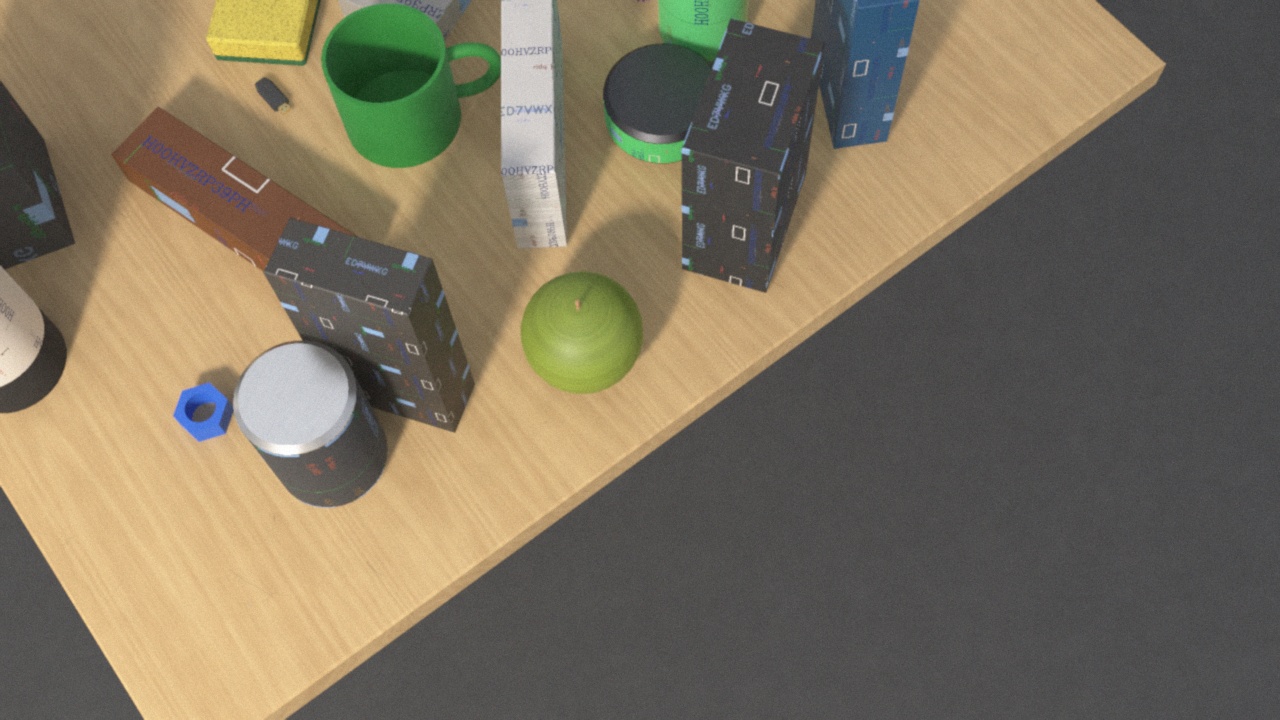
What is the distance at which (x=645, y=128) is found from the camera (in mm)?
1036

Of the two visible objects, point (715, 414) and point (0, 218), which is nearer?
point (0, 218)

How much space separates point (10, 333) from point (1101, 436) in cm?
114.3

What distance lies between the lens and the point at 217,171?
1028 mm

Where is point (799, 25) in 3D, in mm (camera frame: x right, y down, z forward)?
(120, -252, 1109)

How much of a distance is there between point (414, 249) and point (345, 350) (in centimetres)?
15.6

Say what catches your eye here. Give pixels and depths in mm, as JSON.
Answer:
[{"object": "box", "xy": [862, 65], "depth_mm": 972}, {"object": "can", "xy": [311, 423], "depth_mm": 872}]

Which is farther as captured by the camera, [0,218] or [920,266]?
[920,266]

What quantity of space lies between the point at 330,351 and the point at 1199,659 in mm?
1040

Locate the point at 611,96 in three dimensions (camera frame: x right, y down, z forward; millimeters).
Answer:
(-20, -187, 1047)

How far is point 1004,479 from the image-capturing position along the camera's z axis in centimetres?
160.7

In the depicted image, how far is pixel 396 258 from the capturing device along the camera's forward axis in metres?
0.830

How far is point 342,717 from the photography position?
1524mm

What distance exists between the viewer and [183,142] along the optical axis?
103.9 cm

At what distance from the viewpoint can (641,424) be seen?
0.984 m

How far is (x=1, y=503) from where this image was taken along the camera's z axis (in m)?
1.629

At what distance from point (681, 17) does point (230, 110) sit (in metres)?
0.341
